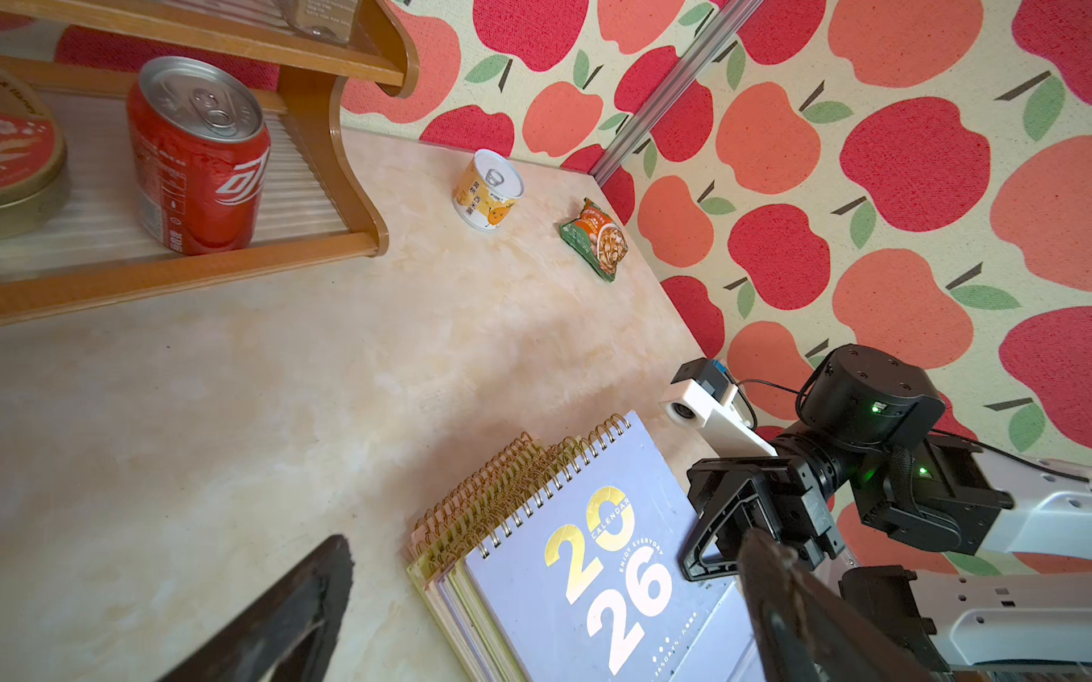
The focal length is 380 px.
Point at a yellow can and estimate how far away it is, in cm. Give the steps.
Position in the image: (487, 190)
Opposite edges: (468, 223), (507, 160)
Apparent size = √((507 − 468)² + (223 − 160)²) = 74 px
Actual size ≈ 9.4 cm
Depth = focal length × actual size ÷ apparent size = 380 × 9.4 ÷ 74 = 48.3 cm
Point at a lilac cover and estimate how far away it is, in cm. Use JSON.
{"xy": [591, 566], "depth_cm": 24.4}
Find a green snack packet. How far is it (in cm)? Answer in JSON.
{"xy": [594, 236], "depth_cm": 63.0}
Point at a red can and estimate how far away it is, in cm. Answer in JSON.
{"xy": [194, 160], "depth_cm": 21.3}
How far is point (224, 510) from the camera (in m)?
0.23
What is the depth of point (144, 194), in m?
0.24
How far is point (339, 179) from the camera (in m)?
0.36
